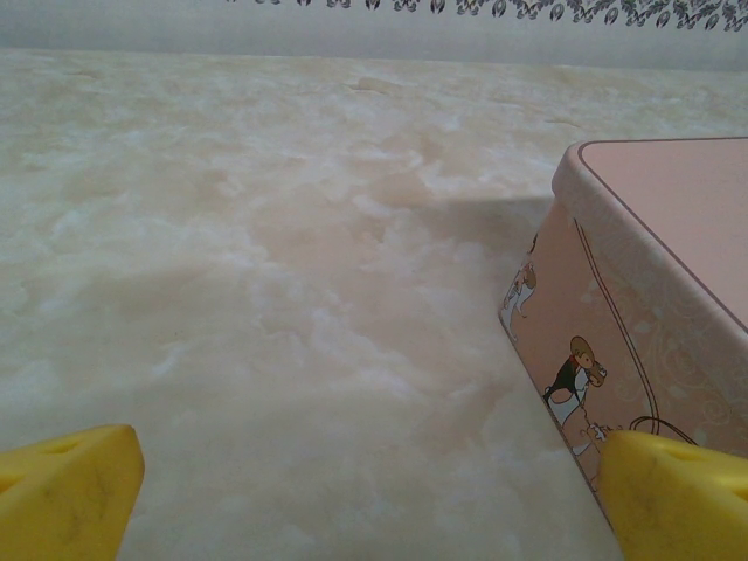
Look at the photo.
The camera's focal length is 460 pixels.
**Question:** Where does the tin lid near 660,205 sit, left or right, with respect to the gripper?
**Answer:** right

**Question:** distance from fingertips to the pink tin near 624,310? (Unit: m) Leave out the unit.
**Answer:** 0.094

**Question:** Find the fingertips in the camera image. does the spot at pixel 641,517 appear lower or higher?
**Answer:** Lower.

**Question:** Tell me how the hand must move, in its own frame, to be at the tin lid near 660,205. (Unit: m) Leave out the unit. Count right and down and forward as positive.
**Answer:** [0.088, -0.033, 0.066]

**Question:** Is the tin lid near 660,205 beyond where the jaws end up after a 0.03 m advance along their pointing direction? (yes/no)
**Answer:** Yes.

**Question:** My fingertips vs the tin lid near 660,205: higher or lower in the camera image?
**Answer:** Lower.

